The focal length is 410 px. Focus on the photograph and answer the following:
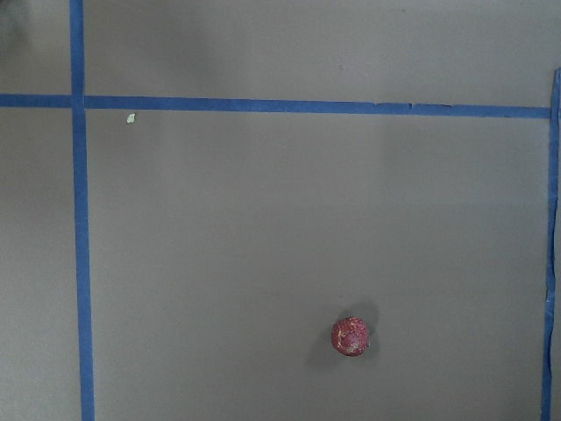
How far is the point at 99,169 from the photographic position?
31.2cm

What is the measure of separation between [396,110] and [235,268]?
18.7cm

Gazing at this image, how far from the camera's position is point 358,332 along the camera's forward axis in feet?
1.057

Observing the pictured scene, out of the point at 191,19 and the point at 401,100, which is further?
the point at 401,100

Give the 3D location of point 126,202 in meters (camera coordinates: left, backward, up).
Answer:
(0.119, -0.316, 0.008)

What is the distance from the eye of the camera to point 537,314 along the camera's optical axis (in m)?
0.367

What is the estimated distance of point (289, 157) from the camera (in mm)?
330

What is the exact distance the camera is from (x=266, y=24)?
322 mm

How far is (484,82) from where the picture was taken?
34.8 cm

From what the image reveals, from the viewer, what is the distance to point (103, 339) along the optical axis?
319mm

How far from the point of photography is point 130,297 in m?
0.320

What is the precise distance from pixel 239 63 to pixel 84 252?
0.190m

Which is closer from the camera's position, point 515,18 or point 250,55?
point 250,55

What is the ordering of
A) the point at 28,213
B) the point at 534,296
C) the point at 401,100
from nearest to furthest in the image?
the point at 28,213 → the point at 401,100 → the point at 534,296

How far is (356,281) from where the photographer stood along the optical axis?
343 millimetres

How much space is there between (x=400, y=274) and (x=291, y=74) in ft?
0.621

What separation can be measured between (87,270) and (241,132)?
16.1 cm

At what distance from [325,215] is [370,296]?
0.260 ft

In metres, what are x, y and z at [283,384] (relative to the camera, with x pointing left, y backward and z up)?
(-0.002, -0.340, -0.143)

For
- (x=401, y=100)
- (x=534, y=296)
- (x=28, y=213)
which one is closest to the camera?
(x=28, y=213)

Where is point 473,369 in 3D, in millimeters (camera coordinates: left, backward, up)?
(-171, -362, -139)

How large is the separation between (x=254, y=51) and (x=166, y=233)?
16.0 cm

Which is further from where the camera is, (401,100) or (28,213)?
(401,100)
